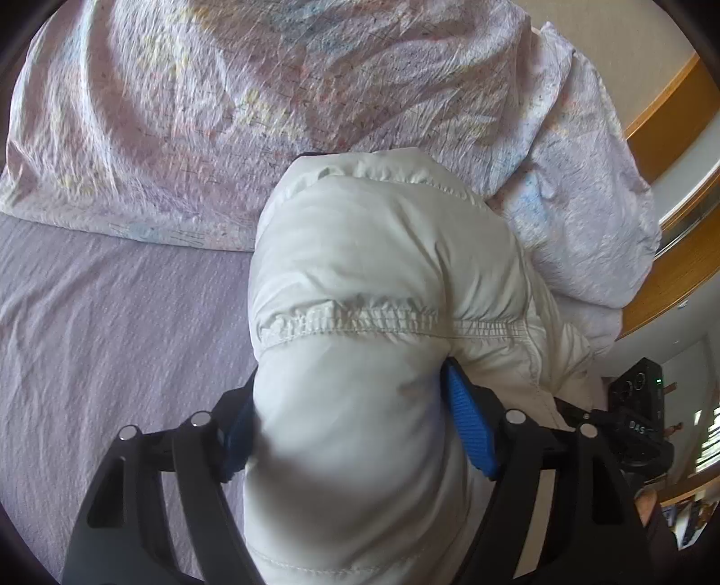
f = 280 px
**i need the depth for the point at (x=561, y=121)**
192 mm

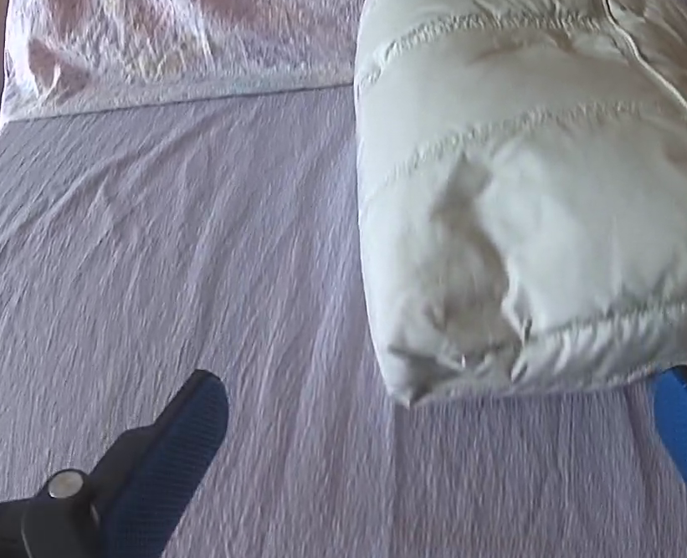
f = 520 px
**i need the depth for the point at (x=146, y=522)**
80 mm

